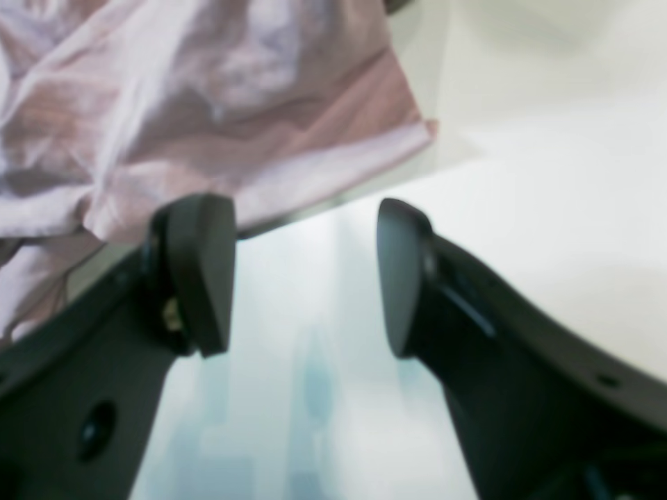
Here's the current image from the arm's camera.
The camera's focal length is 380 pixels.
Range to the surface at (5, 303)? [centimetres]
23.7 centimetres.
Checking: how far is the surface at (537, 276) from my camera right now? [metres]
Its depth is about 0.149 metres.
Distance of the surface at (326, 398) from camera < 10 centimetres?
No.
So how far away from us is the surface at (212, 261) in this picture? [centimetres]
Around 8.9 centimetres.
